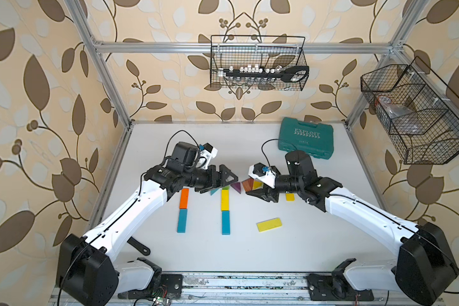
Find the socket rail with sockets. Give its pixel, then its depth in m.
(252, 73), 0.836 m
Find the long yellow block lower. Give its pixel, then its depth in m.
(270, 224), 0.891 m
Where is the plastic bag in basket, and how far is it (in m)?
(401, 119), 0.712 m
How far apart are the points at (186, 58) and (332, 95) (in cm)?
71.3
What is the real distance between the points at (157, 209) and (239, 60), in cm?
69.2
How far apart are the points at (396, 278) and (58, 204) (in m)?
0.942
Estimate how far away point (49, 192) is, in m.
0.731
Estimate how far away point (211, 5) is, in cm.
83.0
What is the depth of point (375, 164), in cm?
107.3
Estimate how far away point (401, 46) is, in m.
0.906
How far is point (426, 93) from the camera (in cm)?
75.7
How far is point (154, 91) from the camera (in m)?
1.111
